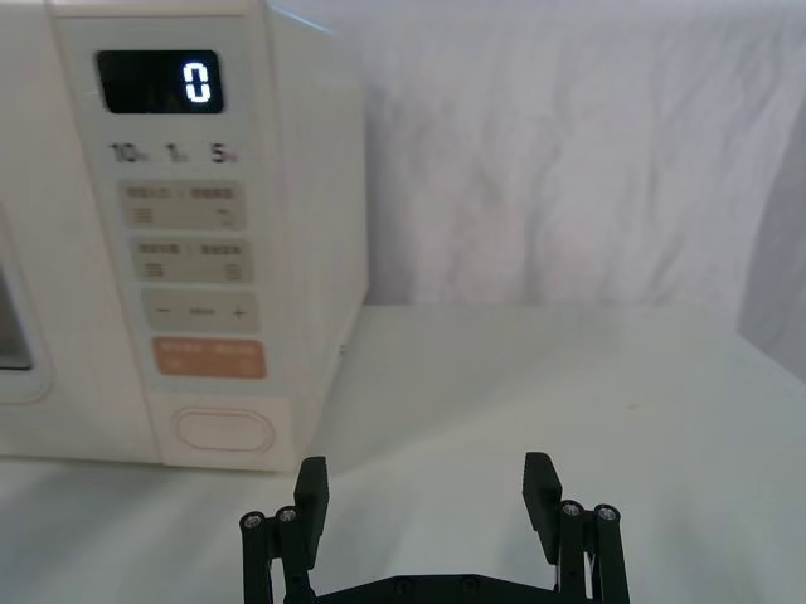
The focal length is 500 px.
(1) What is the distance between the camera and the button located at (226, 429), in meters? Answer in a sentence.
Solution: The button located at (226, 429) is at a depth of 0.272 m.
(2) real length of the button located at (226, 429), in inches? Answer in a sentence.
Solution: The physical length of the button located at (226, 429) comes to roughly 2.2 in.
